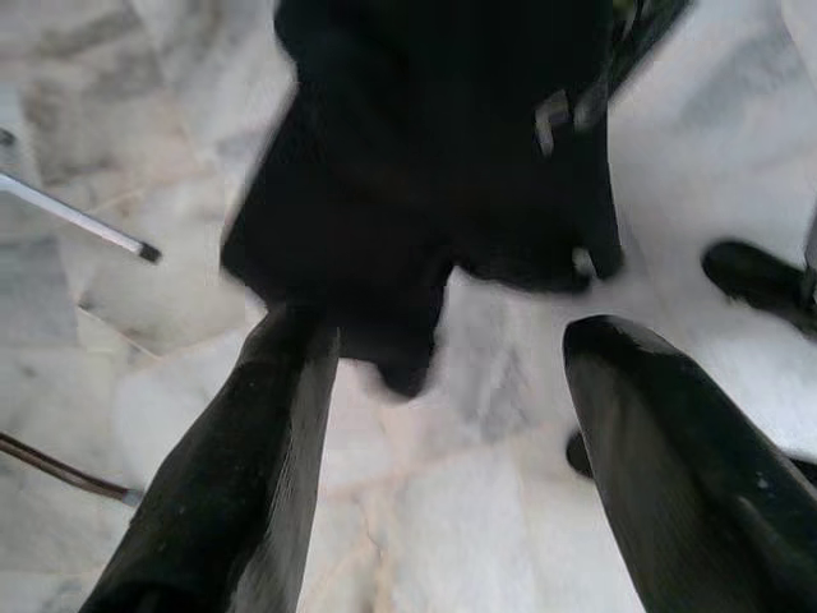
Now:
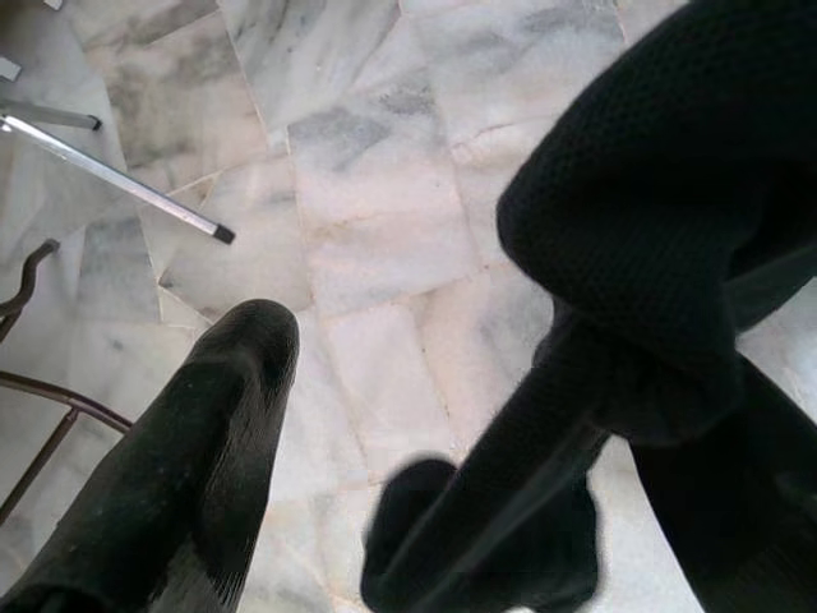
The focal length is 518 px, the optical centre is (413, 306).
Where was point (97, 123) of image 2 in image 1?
[9, 137]
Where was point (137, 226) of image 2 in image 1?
[53, 246]
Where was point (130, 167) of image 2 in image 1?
[46, 184]
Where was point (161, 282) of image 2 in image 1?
[80, 304]
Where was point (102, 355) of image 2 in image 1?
[12, 383]
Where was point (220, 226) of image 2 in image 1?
[144, 244]
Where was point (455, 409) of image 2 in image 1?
[388, 423]
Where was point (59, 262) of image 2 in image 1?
out of view
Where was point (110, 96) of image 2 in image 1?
[24, 110]
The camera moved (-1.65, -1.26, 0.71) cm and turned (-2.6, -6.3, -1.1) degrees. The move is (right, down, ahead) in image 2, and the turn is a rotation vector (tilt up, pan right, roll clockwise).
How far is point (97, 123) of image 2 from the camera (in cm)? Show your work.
Match in image 1: (9, 137)
Lens distortion: small
With the camera's turn undone = (9, 137) rotated by (2.6, 6.3, 1.1) degrees = (92, 117)
Disparity in y = 117 - 123 = -6 px, too small to triangulate
Estimated depth: about 104.5 cm
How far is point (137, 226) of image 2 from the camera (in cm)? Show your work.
Match in image 1: (53, 246)
Lens distortion: small
With the camera's turn undone = (53, 246) rotated by (2.6, 6.3, 1.1) degrees = (131, 221)
Disparity in x = 131 - 137 = -6 px, too small to triangulate
Estimated depth: about 97.5 cm
